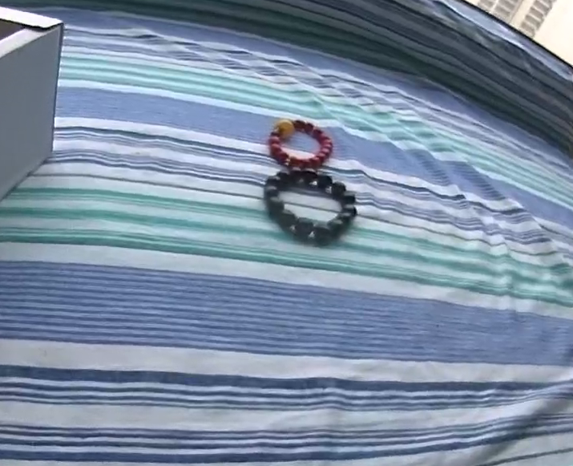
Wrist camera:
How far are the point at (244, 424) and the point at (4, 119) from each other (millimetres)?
207 mm
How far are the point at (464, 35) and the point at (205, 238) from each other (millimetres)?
583 mm
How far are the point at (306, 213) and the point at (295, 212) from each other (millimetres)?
9 mm
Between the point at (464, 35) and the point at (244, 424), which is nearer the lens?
The point at (244, 424)
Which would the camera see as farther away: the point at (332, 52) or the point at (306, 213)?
The point at (332, 52)
